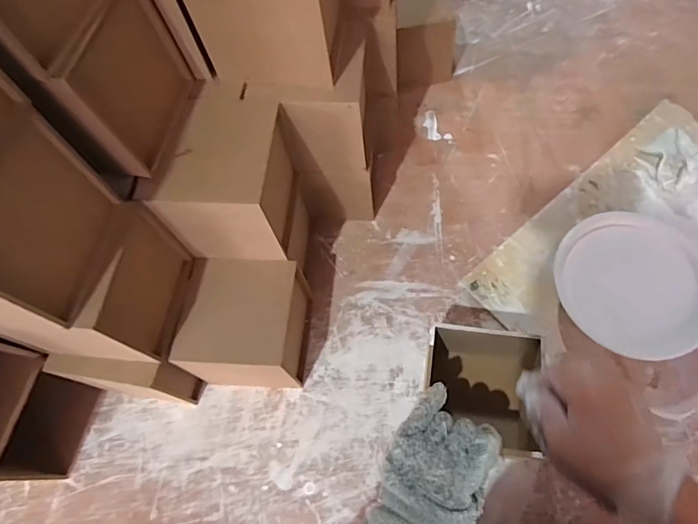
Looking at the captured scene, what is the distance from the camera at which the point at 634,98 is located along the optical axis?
66.5 centimetres

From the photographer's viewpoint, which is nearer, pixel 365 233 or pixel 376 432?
pixel 376 432

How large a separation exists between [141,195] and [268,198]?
104 mm

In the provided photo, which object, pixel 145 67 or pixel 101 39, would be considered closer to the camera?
pixel 101 39

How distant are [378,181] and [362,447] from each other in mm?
351

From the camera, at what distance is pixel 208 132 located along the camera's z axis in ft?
1.406

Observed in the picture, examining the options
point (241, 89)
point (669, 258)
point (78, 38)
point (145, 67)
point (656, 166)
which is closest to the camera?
point (78, 38)

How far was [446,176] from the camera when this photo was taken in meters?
0.644

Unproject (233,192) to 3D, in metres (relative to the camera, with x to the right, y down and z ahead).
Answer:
(-0.095, -0.058, 0.398)

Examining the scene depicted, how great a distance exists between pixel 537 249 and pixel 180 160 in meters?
0.425

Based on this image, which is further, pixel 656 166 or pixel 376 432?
pixel 656 166

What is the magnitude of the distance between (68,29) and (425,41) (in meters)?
0.456

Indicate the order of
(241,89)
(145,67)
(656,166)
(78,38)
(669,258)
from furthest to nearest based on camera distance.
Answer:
1. (656,166)
2. (669,258)
3. (241,89)
4. (145,67)
5. (78,38)

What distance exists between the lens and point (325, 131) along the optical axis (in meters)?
0.473

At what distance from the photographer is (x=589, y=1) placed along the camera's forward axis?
73.9cm

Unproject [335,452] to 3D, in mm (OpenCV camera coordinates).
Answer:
(-14, 210, 514)

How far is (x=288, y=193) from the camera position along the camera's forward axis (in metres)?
0.497

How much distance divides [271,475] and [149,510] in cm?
13.2

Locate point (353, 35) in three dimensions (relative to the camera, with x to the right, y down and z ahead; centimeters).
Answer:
(0.6, -22.2, 45.7)

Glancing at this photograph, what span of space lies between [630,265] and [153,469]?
0.584 meters

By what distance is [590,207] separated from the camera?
59.2cm

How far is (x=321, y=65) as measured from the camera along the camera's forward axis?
16.19 inches

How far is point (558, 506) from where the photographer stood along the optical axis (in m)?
0.465
